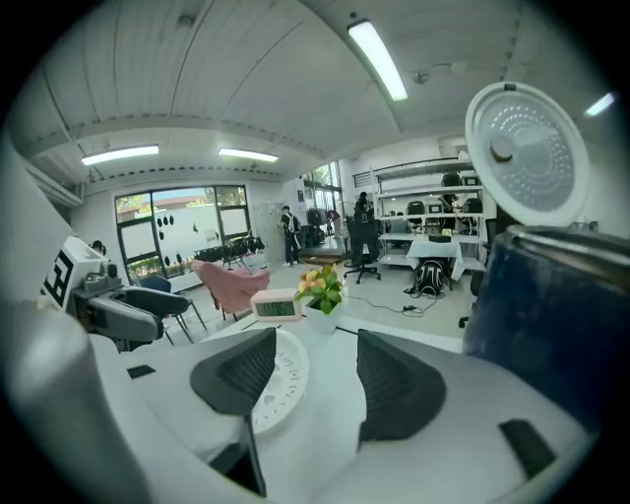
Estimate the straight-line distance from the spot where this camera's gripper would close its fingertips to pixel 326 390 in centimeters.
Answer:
18.7

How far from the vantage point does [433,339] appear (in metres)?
0.236

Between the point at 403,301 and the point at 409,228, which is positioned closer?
the point at 403,301

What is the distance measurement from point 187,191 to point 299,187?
12.133 feet

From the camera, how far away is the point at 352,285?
231.5 cm

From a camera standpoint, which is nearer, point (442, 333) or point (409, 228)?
point (442, 333)

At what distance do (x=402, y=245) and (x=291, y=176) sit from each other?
12.602ft

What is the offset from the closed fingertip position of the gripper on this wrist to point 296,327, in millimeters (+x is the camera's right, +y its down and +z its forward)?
(-42, 128, 253)

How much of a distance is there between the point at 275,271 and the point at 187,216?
8.998ft

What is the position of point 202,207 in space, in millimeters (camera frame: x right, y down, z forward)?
(-3031, -1334, 3292)

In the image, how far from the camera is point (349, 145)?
2.975 m

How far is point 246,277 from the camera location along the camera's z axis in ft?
4.727

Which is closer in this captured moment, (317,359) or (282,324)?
(317,359)

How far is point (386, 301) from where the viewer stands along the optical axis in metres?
1.740

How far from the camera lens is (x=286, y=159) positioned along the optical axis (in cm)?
352.4

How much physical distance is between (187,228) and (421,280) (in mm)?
4989

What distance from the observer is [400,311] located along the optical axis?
1492 mm

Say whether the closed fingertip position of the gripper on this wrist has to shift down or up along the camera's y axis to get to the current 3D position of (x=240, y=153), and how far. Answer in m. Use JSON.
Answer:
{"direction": "up", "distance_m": 1.909}

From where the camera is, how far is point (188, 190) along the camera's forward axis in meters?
2.959

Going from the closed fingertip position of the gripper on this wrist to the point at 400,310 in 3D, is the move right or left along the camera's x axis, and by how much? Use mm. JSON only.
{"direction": "right", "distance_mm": 971}

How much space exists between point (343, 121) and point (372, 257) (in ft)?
8.271

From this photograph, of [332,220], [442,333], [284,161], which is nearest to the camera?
[442,333]

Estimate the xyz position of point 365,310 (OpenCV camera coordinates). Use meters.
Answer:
(0.588, 0.631, 1.643)

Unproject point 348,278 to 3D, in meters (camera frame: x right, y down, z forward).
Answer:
(0.603, 0.384, 2.639)

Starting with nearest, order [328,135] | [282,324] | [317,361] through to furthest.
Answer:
[317,361], [282,324], [328,135]

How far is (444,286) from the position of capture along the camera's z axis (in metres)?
1.527

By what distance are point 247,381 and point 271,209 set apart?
4581 mm
